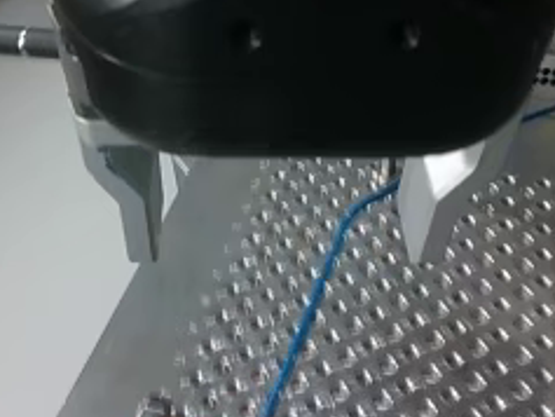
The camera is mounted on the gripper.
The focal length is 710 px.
Question: Work out how far the surface at (499,226) is from the camera's viewpoint. No need to be exact.
Answer: Estimated at 425 mm.

Question: Work out how far the surface at (450,251) is from the camera's viewpoint. No need to be exact.
Answer: Estimated at 414 mm.

Question: Work out how far the surface at (26,401) is from the camera's viewpoint. No need to be exact.
Answer: Estimated at 1174 mm.

